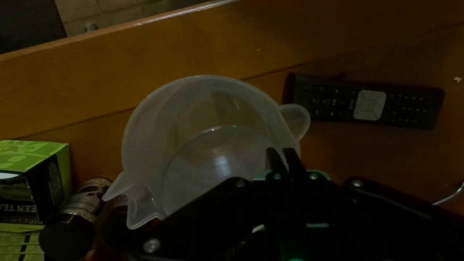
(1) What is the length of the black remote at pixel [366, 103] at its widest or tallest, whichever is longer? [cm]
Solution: 18.6 centimetres
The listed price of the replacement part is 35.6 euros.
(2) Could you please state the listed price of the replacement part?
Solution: 35.6 euros.
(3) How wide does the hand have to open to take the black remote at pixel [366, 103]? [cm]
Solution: 4.4 centimetres
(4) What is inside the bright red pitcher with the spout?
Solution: The pitcher is not red; it is translucent and whitish, and it appears to be empty.
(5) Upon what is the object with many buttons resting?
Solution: On the brown wooden surface.
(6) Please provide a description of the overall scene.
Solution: The photo shows a dimly lit wooden surface seen from above, with a translucent vessel that has a spout and a handle near the centre. A dark device with many buttons lies to the right, while a green and black box and some dark-capped containers are at the lower left. Black mechanical parts of a gripper extend into the view from the bottom.
